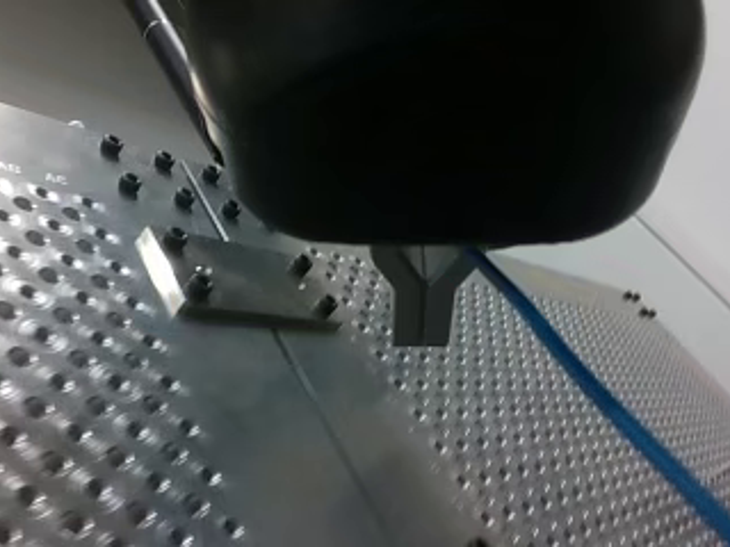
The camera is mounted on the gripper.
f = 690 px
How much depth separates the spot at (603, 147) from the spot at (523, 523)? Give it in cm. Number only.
25.5
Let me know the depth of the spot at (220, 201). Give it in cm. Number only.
38.3
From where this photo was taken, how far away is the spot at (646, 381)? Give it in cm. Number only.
65.5
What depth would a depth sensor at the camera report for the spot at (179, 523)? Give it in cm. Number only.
21.1
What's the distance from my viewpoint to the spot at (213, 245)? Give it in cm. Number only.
33.4
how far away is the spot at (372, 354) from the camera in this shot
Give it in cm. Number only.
36.6
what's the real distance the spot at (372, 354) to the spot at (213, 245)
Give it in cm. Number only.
10.1
